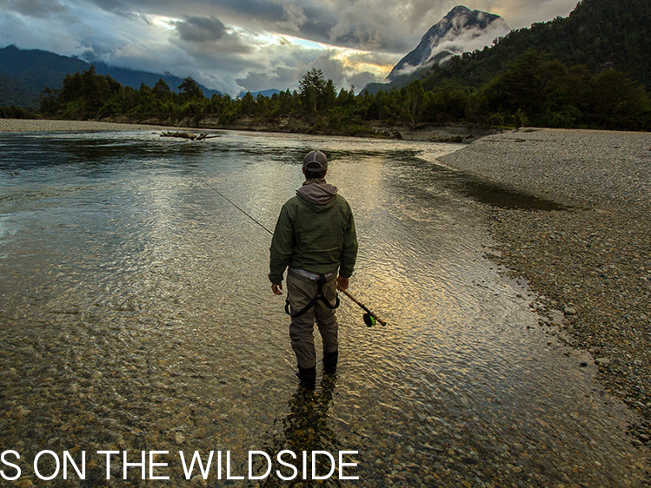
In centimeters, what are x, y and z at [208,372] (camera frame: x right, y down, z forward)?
(-167, 177, 531)

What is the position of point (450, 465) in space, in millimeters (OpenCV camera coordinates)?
(1228, 2279, 4437)

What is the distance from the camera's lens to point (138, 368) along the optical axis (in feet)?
16.9

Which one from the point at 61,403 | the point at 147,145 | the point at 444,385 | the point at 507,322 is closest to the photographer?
the point at 61,403

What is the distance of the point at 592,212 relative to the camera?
53.0 ft

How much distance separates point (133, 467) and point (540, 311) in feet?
24.4

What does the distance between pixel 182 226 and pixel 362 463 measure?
373 inches

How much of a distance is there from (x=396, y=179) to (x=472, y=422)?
21043 millimetres

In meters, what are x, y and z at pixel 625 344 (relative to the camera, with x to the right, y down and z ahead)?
(4.55, 1.53, 7.06)

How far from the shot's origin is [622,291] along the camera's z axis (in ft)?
29.2

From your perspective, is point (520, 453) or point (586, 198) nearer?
point (520, 453)

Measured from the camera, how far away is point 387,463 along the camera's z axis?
14.2ft

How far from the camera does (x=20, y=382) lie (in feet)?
14.9

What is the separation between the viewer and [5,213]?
11.6 meters

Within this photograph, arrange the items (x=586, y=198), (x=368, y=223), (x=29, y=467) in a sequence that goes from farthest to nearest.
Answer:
(x=586, y=198) → (x=368, y=223) → (x=29, y=467)

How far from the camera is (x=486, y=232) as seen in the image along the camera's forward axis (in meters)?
13.5

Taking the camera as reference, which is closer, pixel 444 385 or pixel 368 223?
pixel 444 385

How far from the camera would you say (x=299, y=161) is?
106 feet

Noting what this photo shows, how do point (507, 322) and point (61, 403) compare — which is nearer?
point (61, 403)

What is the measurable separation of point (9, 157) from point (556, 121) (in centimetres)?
9141

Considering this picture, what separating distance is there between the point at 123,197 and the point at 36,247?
6.66 meters

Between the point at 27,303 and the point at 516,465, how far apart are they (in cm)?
769

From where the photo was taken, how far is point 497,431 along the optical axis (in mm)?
5021
